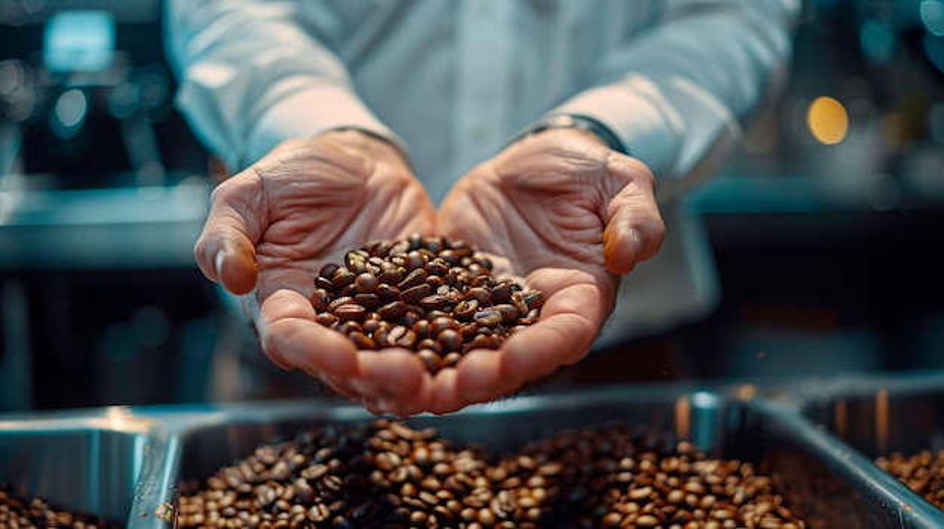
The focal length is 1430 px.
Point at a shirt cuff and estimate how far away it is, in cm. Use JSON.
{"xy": [314, 119], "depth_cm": 76.3}
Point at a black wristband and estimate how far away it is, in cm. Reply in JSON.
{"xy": [581, 125], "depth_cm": 73.9}
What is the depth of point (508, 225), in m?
0.709
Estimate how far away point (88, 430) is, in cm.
71.6
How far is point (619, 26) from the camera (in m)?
0.921
